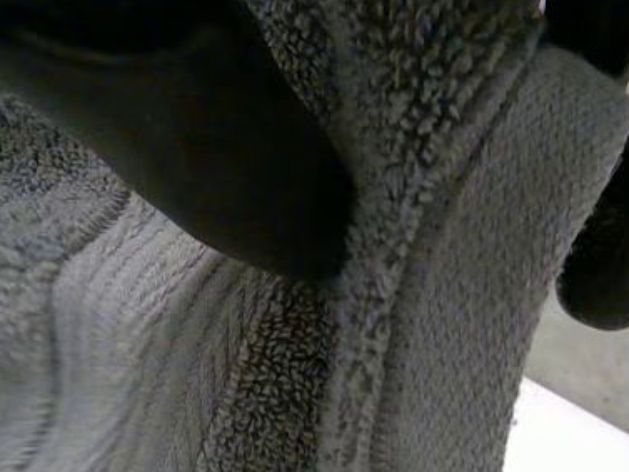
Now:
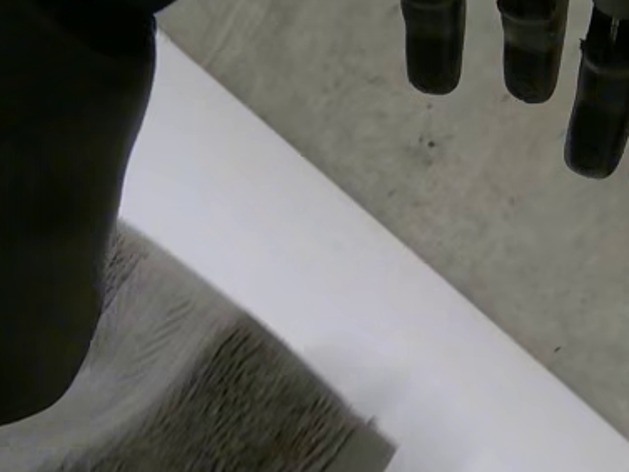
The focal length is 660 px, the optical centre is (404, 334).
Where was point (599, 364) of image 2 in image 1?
out of view
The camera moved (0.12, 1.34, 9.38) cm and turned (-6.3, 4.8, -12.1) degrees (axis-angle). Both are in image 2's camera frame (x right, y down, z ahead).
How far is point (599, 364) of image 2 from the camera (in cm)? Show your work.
Same point in image 1: out of view, so can't triangulate
Depth by eye ≈ 53.5 cm
